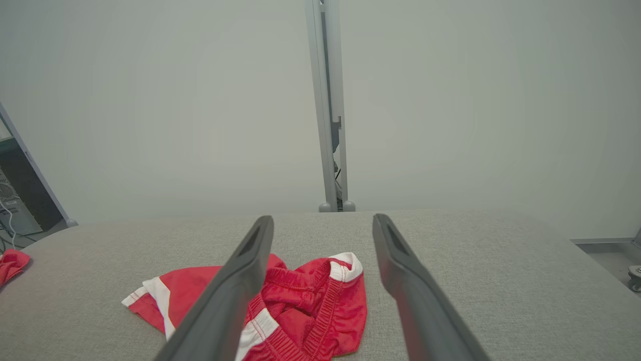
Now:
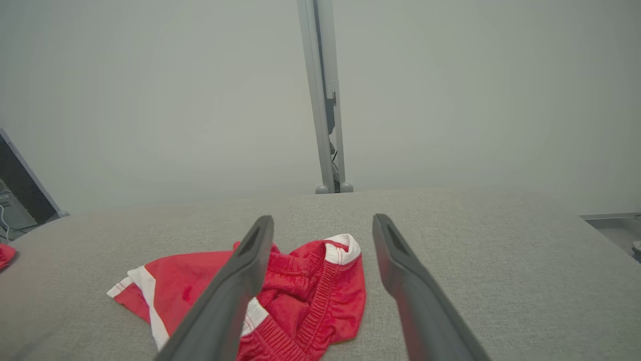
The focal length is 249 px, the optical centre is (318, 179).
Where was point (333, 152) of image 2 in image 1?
[337, 170]
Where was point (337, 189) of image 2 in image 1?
[340, 207]
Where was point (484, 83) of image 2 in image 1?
[482, 110]
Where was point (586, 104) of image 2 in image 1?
[581, 132]
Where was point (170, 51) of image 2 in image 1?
[186, 72]
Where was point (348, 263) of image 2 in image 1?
[351, 280]
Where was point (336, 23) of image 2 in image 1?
[343, 52]
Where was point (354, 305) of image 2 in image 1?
[356, 320]
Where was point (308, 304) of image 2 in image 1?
[313, 317]
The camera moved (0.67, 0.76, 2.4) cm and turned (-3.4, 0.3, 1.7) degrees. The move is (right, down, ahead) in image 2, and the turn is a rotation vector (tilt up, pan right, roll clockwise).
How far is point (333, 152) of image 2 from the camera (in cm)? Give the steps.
Match in image 1: (337, 170)
Lens distortion: small
With the camera's turn undone = (337, 170) rotated by (3.4, -0.3, -1.7) degrees = (335, 155)
Parallax in y = 155 - 152 = 3 px, too small to triangulate
Depth ≈ 71.7 cm
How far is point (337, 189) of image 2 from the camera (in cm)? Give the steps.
Match in image 1: (340, 207)
Lens distortion: small
With the camera's turn undone = (340, 207) rotated by (3.4, -0.3, -1.7) degrees = (339, 191)
Parallax in x = 339 - 337 = 2 px, too small to triangulate
Depth ≈ 77.2 cm
